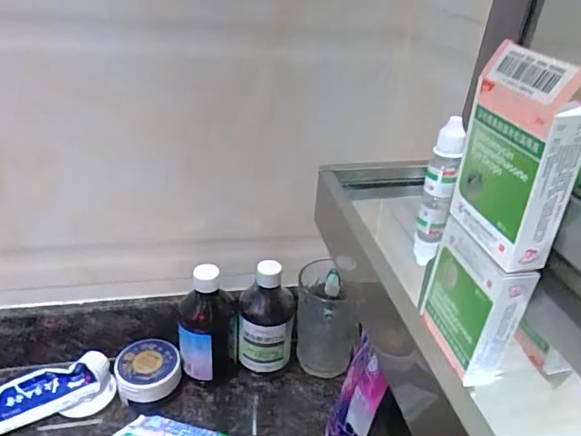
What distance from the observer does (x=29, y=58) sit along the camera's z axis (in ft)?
1.304

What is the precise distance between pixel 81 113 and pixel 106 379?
0.953 ft

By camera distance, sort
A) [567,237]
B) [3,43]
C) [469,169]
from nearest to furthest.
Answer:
[567,237], [469,169], [3,43]

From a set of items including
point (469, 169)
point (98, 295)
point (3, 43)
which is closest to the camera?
point (469, 169)

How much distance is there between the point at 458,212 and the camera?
302mm

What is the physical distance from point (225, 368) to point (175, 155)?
9.92 inches

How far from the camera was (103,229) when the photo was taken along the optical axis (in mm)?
501

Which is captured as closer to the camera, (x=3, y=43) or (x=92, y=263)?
(x=3, y=43)

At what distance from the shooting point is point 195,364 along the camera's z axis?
517 mm

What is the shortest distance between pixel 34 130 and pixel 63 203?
0.259ft

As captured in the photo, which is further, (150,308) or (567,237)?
(150,308)

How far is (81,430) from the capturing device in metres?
0.482

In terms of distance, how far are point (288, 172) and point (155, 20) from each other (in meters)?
0.198

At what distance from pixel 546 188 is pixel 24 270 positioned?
1.601 feet

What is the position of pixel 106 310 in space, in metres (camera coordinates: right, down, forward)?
(-0.207, 0.105, 0.535)

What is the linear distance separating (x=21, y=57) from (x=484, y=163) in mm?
375

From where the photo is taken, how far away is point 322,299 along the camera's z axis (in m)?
0.494

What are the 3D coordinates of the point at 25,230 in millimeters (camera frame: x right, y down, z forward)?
(-270, 13, 482)

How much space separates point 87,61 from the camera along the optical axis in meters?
0.395

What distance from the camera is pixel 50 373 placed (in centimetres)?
50.4

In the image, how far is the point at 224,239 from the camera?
54.1cm

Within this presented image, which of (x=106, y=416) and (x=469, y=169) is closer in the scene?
(x=469, y=169)

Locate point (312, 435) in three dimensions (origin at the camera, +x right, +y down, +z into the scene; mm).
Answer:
(23, 227, 493)
